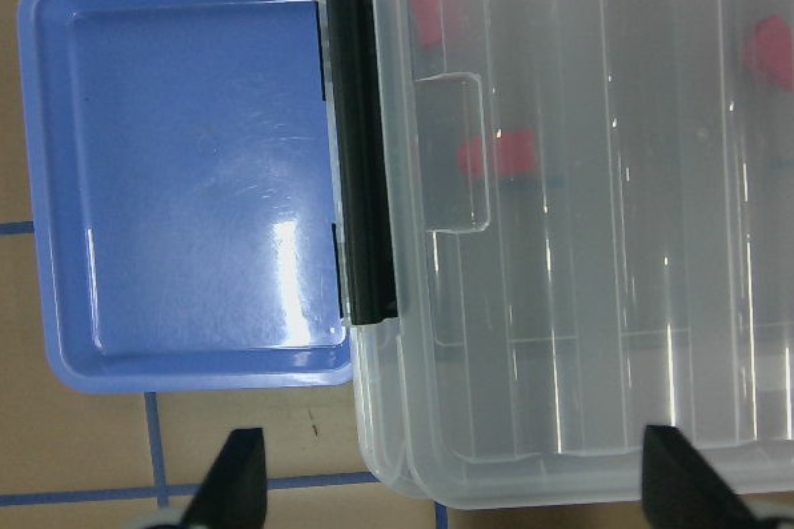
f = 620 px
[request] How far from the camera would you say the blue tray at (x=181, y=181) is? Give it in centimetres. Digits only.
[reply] 50.6
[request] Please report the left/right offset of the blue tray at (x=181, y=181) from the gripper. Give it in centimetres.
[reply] left 20.0
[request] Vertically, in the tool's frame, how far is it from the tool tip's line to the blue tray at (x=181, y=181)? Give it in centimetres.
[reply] up 4.5
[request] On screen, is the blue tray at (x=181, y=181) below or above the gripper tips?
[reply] above
